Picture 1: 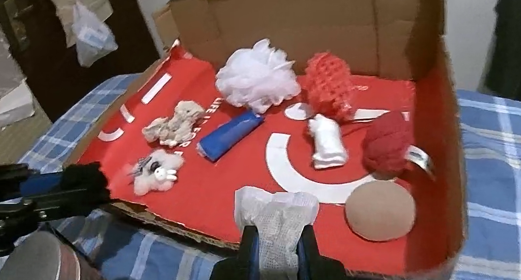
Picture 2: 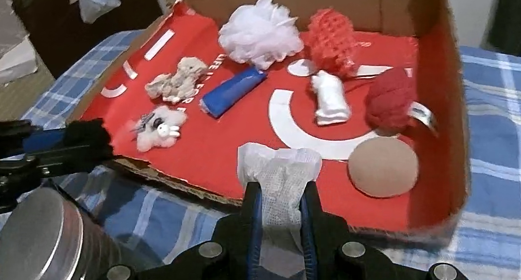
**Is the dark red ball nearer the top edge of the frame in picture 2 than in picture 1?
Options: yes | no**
yes

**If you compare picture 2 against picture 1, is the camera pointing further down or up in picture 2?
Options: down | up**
down

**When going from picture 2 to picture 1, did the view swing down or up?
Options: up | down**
up

